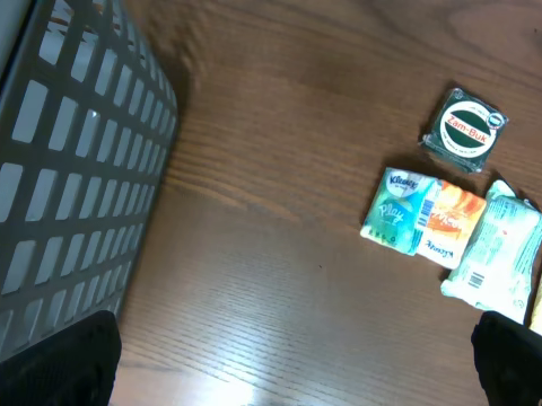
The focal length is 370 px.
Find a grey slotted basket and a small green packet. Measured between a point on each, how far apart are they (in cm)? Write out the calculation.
Grey slotted basket: pixel (35, 240), depth ≈ 18.8 cm
Small green packet: pixel (469, 123), depth ≈ 35.8 cm
Offset in the image plane ≈ 32.1 cm
Depth offset = 35.8 − 18.8 = 17.0 cm
Total distance = √(offset in the image plane² + depth offset²) = √(32.1² + 17.0²) = 36.3 cm
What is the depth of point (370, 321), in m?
0.38
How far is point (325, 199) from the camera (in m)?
0.38
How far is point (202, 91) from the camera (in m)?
0.39
